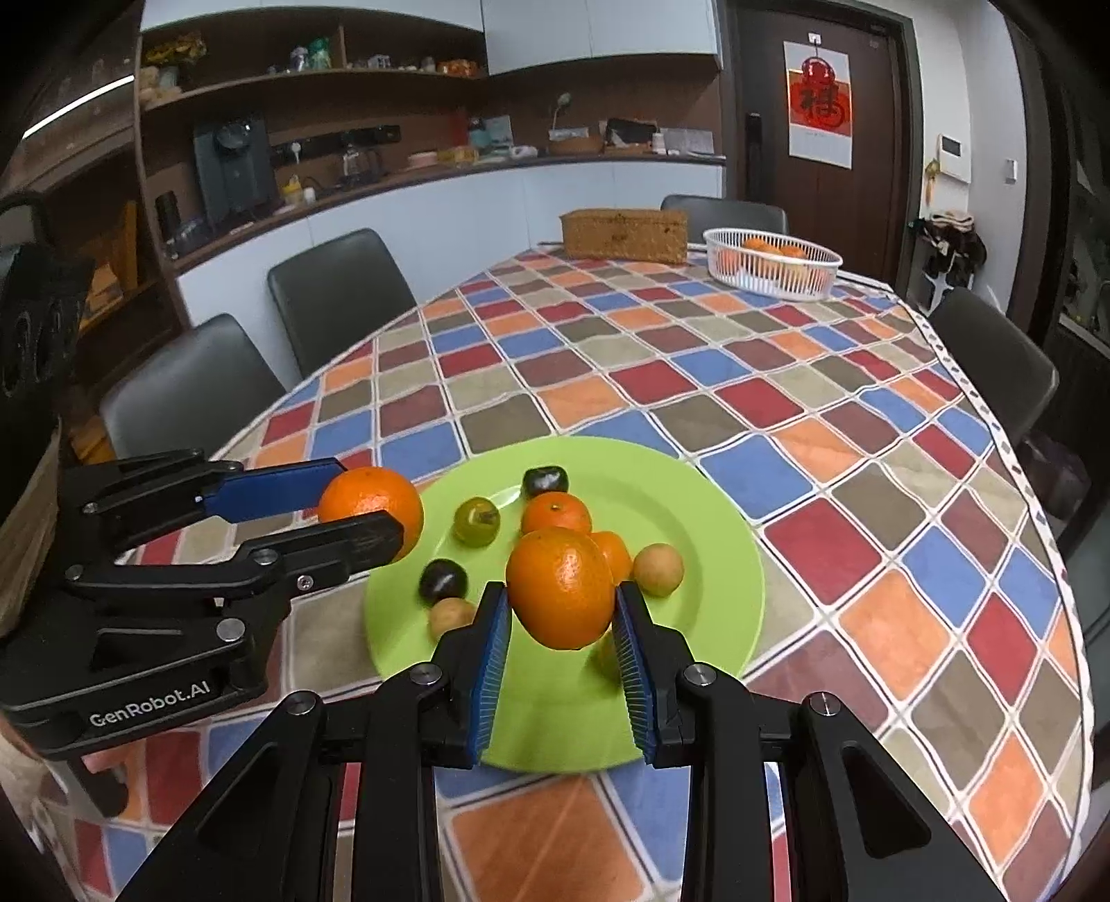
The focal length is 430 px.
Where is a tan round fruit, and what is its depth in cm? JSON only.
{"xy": [657, 568], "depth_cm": 21.1}
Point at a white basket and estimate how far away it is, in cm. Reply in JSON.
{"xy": [780, 277], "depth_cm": 58.5}
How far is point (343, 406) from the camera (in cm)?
42.3
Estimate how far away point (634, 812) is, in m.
0.14
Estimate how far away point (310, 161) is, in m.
1.01
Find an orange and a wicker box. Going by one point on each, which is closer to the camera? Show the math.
Orange: pixel (556, 574), depth: about 10.9 cm
Wicker box: pixel (653, 236), depth: about 72.3 cm
Depths: 10.9 < 72.3
Closer: orange
